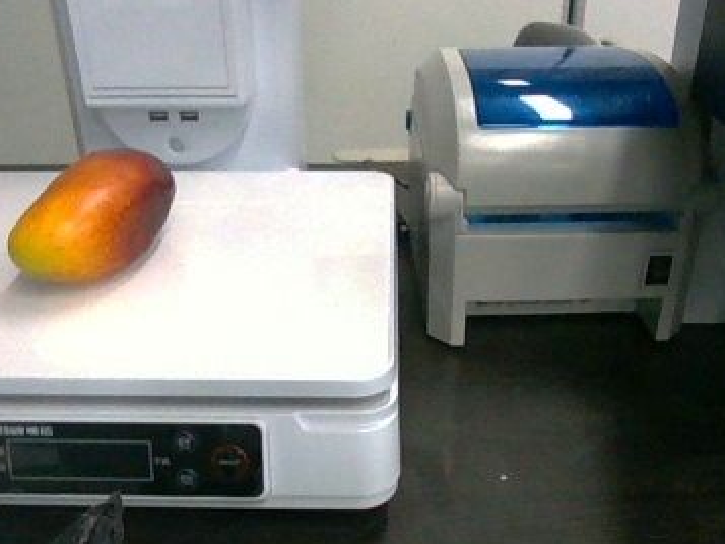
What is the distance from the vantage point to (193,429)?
367 mm

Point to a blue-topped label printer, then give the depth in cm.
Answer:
(557, 191), 50.3 cm

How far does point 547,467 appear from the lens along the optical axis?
1.447 feet

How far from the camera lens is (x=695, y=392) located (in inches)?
19.68

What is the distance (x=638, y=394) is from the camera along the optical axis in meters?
0.499

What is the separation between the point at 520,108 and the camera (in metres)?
0.504

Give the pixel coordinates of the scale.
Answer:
(216, 325)

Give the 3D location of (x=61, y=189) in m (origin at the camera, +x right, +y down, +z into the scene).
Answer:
(-0.156, -0.042, 0.436)

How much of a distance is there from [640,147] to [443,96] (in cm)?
12.4

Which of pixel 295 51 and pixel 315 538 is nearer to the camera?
pixel 315 538

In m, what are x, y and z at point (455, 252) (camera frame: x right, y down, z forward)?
(0.059, -0.012, 0.521)

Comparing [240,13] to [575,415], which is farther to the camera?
[240,13]

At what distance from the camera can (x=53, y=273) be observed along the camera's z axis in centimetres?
42.2

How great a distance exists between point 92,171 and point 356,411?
0.650 ft

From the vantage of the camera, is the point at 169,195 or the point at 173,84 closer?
the point at 169,195

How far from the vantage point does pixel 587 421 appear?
18.86 inches

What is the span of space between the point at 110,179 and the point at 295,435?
17.7cm

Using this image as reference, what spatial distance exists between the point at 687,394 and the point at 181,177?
375 millimetres

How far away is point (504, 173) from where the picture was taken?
49.9cm
